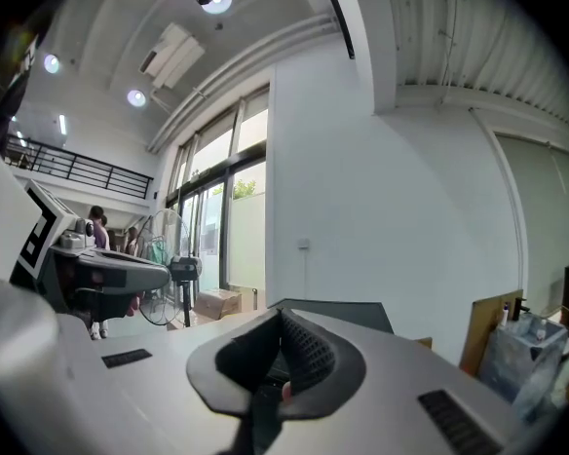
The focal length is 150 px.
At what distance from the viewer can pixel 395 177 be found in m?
0.996

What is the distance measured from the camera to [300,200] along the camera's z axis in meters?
1.353

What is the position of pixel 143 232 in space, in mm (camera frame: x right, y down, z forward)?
(-3105, 81, 2487)

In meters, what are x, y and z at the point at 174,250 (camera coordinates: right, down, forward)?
(-2.386, 0.496, 2.726)

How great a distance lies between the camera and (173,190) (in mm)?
3396

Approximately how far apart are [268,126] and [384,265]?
1992 mm

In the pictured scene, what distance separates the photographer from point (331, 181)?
4.061ft

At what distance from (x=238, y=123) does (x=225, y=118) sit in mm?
780

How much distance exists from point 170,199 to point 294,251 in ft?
12.715

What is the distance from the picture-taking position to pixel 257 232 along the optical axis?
6.185 ft

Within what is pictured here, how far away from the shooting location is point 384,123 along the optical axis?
1.068m

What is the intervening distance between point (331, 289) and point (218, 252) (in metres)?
1.754

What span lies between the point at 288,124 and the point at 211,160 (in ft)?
6.237

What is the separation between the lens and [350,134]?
1.210 m

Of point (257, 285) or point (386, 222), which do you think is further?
point (257, 285)

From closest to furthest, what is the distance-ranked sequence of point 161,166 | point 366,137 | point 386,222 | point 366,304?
1. point 366,304
2. point 386,222
3. point 366,137
4. point 161,166

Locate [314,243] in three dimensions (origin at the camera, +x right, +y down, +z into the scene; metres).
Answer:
(0.253, 0.132, 1.228)

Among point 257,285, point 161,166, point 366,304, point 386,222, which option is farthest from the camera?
point 161,166

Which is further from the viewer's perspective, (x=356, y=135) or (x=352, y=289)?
(x=356, y=135)

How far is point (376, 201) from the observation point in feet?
3.428

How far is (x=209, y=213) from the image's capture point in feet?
7.932

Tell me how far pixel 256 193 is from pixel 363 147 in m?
1.422
